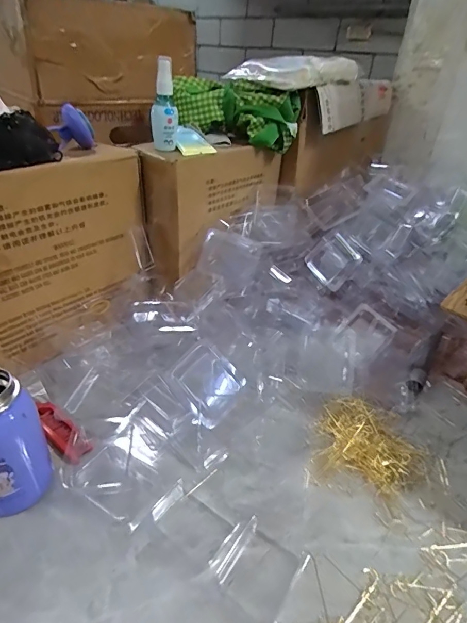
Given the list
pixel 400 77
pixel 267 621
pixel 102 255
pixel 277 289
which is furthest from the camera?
pixel 400 77

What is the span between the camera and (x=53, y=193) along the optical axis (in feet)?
1.66

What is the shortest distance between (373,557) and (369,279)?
428 millimetres

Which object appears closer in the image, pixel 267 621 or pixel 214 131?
pixel 267 621

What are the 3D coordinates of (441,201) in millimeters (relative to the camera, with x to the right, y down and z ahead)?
(411, -216, 781)

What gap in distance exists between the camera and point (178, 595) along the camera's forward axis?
0.35 meters

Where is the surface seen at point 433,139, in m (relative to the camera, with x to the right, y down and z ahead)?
(0.454, -0.390, 0.897)

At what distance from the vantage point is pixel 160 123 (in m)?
0.58

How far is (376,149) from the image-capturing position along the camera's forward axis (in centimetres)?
94.4

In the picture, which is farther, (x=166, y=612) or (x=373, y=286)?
(x=373, y=286)

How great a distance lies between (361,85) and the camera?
0.79 meters

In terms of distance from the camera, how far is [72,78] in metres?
0.68

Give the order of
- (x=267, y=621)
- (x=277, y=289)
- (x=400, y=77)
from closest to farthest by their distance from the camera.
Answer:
1. (x=267, y=621)
2. (x=277, y=289)
3. (x=400, y=77)

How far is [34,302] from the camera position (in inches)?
21.48

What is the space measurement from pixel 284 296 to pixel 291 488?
32.2cm

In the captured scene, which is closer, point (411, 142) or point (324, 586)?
point (324, 586)

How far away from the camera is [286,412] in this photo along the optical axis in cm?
53.1

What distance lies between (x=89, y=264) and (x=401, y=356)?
1.693 feet

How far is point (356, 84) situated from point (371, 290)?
0.42 meters

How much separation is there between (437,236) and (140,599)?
2.363 ft

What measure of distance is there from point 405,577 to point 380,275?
0.45m

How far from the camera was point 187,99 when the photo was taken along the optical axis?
26.61 inches

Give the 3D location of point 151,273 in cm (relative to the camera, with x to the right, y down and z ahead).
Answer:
(-13.6, -6.4, 65.5)
